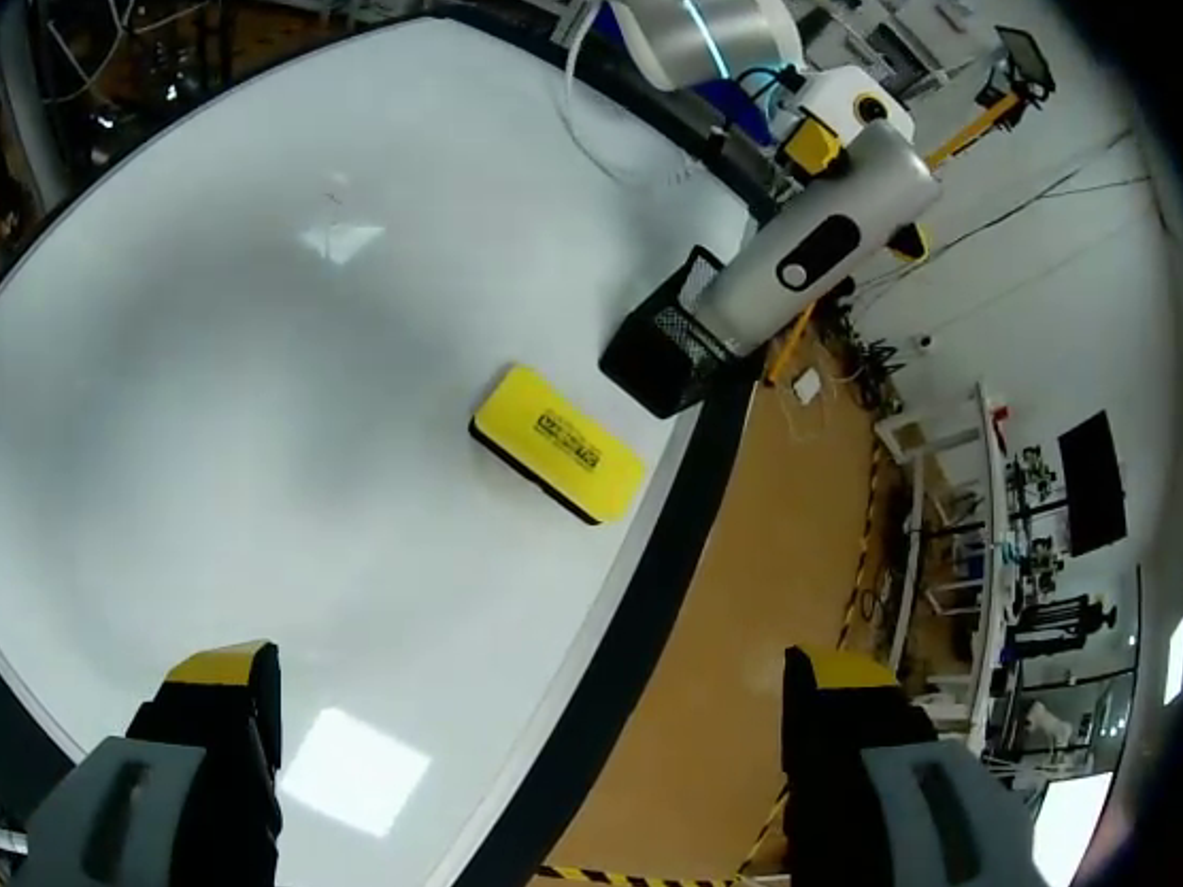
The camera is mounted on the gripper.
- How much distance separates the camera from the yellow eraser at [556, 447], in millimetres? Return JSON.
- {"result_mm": 271}
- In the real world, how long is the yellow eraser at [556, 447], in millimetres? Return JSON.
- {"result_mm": 109}
